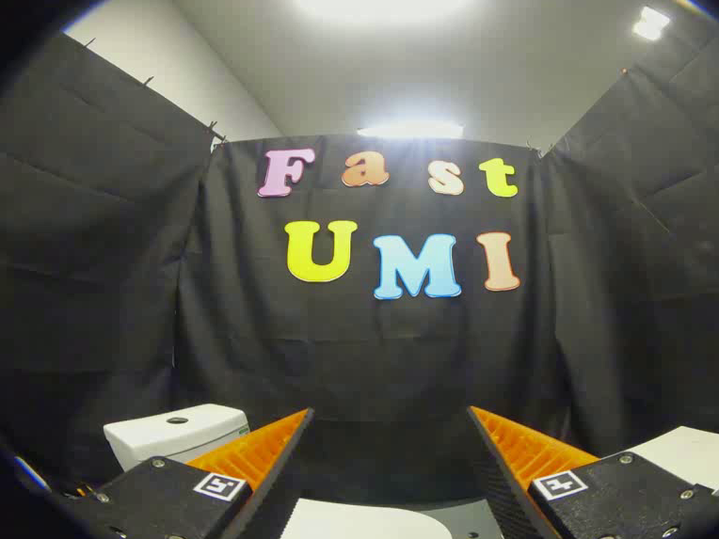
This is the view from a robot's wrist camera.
the surface at (446, 206) observed depth: 138.1 centimeters
the white tank at pixel (175, 431) depth: 42.4 centimeters
depth reading for the surface at (356, 348): 112.2 centimeters
foreground pick, the surface at (461, 180) vs the surface at (319, 346): the surface at (319, 346)
the surface at (585, 389)/the surface at (372, 363) farther from lens: the surface at (372, 363)
the surface at (370, 342) depth estimate: 112.6 centimeters
3D distance between the surface at (356, 348) and the white tank at pixel (175, 431): 77.8 centimeters
3D distance between the surface at (585, 389) and the surface at (372, 363): 78.3 centimeters
